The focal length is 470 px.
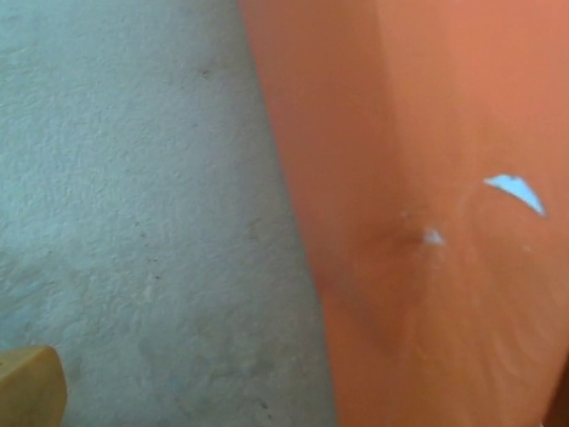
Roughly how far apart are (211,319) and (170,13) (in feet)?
0.29

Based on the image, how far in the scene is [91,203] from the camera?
116 millimetres

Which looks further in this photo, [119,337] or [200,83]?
[200,83]

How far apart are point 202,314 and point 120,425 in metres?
0.03

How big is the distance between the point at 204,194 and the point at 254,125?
2.4cm

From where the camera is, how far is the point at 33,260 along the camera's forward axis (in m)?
0.11

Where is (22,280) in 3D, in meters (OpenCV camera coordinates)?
(-0.060, 0.015, 0.109)

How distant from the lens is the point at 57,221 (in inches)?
4.48

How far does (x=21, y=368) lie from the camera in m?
0.08

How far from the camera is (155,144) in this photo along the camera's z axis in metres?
0.12

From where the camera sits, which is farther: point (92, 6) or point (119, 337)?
point (92, 6)

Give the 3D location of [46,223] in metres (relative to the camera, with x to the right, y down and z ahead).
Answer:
(-0.057, 0.002, 0.113)

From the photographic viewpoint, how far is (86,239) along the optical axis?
114 mm

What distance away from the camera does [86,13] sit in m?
0.13

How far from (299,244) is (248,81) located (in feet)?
0.16

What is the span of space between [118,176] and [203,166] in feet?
0.07

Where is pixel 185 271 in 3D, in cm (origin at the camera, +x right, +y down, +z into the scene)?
(-2.4, 1.4, 11.6)

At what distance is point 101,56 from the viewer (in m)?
0.13

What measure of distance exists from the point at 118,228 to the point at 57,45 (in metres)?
0.06

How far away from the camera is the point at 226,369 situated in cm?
11.1

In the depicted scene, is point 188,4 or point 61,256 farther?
point 188,4
